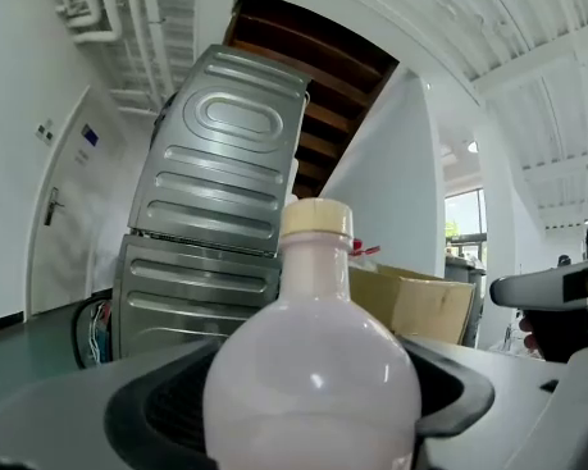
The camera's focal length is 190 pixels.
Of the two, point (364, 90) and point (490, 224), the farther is point (364, 90).
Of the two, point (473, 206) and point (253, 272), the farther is point (473, 206).
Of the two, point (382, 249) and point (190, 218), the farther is point (382, 249).
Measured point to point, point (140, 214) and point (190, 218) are 15 centimeters apart.
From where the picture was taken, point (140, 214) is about 49 centimeters away.
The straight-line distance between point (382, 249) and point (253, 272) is 95 centimeters.
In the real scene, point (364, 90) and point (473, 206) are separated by 545 centimeters, point to point.
